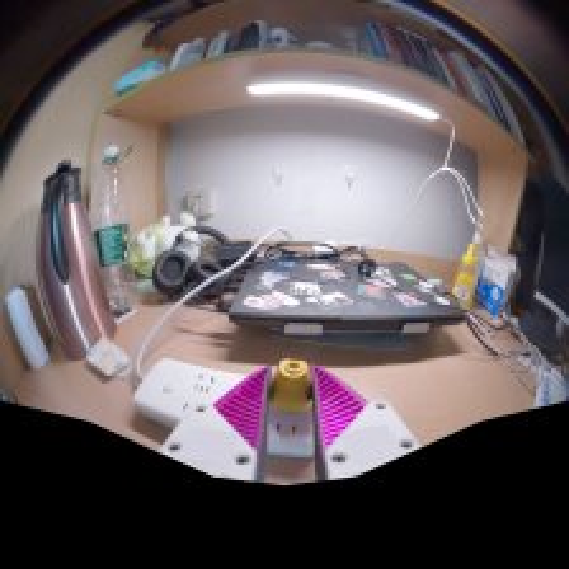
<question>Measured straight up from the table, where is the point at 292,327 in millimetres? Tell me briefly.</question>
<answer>It's 46 mm up.</answer>
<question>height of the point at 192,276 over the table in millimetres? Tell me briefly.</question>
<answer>Its height is 51 mm.</answer>
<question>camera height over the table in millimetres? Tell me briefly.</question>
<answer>It's 196 mm up.</answer>
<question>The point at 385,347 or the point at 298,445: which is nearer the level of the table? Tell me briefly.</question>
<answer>The point at 385,347 is lower.</answer>
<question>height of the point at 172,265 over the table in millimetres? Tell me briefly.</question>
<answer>It's 60 mm up.</answer>
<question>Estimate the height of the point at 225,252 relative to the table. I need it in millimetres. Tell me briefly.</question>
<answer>It's 70 mm up.</answer>
